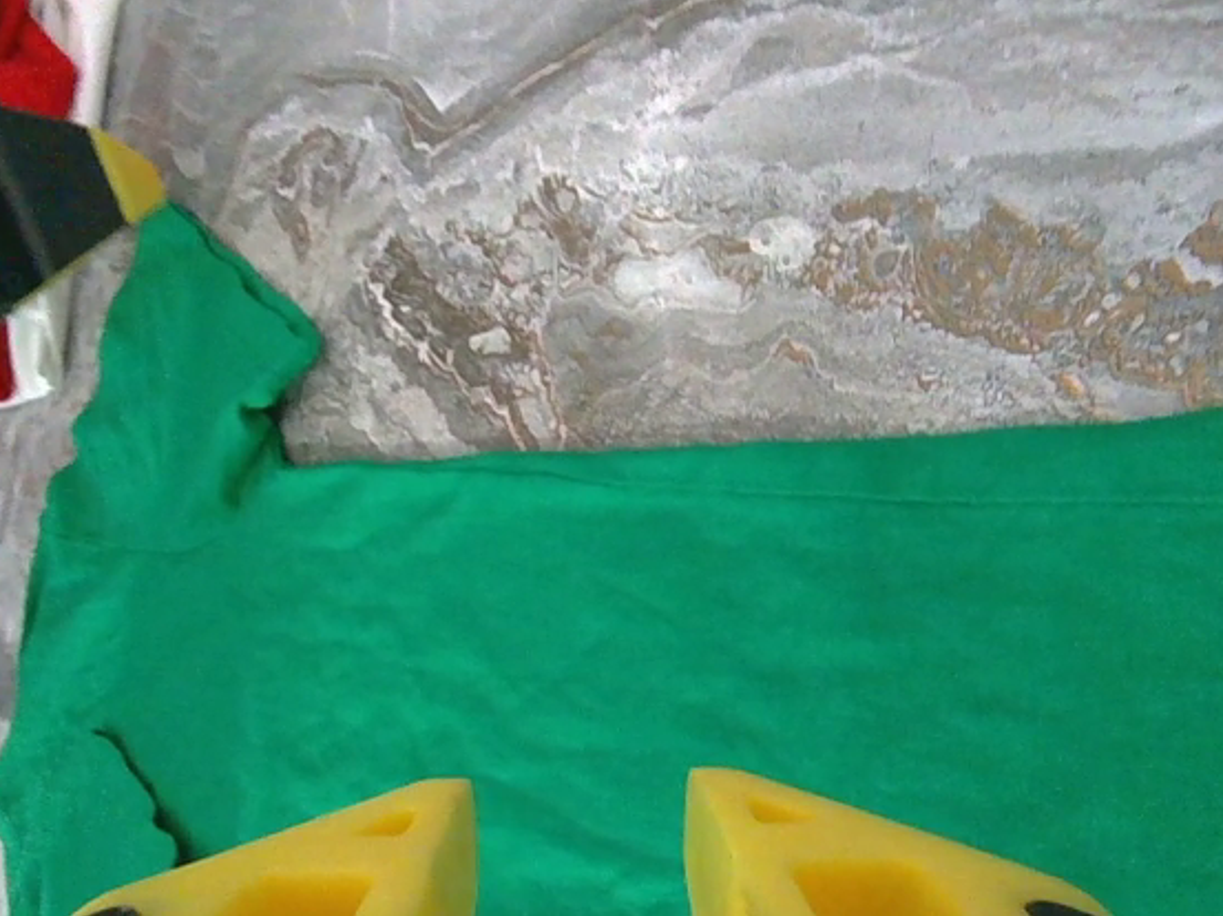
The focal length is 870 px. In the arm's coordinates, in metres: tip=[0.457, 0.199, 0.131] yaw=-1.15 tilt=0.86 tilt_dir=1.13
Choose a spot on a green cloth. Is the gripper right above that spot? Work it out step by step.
Green cloth: at (994, 640)
Where the gripper would land: (897, 723)
Gap right in the image ≈ 0.019 m
Gap up in the image ≈ 0.017 m
Image right, in the arm's axes = (cos(yaw), sin(yaw)) = (cos(-1.15), sin(-1.15)) = (0.408, -0.913)
Image up, in the arm's axes = (-sin(yaw), cos(yaw)) = (0.913, 0.408)
Move = gap right × image right + gap up × image up = 0.019 × (0.408, -0.913) + 0.017 × (0.913, 0.408) = (0.023, -0.010) m
Goal = tip + move = (0.457, 0.199) + (0.023, -0.010) = (0.480, 0.189) m
Distance to move = √(0.023² + (-0.010)²) = 0.025 m
Lined up (within 0.02 m)? 0.025 ≥ 0.02, so no
